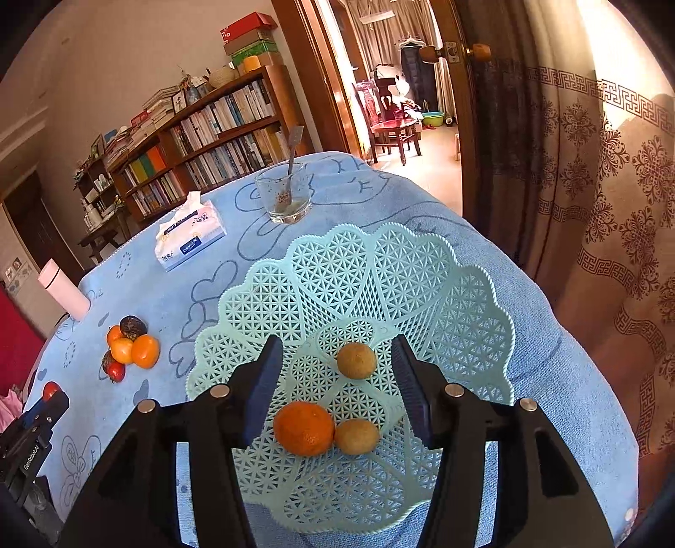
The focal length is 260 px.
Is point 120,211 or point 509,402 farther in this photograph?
point 120,211

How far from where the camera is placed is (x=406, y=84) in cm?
220.0

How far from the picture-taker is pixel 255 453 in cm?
13.5

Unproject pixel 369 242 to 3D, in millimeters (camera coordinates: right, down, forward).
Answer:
(29, -27, 210)

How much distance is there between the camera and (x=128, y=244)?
1.583 feet

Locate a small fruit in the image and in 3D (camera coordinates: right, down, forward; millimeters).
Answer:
[357,361], at (15, 56, 165)

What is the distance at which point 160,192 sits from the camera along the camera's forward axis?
153.3 centimetres

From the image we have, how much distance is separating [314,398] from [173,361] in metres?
0.176

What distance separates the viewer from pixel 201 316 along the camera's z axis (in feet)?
0.904

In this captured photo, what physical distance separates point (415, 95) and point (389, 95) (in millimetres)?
1599

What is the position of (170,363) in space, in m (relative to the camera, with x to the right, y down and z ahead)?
(-0.184, 0.098, 0.238)

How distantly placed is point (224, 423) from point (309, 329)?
158mm

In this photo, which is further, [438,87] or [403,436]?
[438,87]

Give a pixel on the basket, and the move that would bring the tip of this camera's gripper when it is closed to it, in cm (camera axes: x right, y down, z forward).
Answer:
(422,270), offset (6.5, -4.1, 5.8)

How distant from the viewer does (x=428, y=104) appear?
11.378 feet

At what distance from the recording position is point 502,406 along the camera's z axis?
6.5cm

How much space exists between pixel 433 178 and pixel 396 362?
230.4 centimetres

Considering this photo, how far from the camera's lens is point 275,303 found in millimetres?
223

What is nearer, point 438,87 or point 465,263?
point 465,263
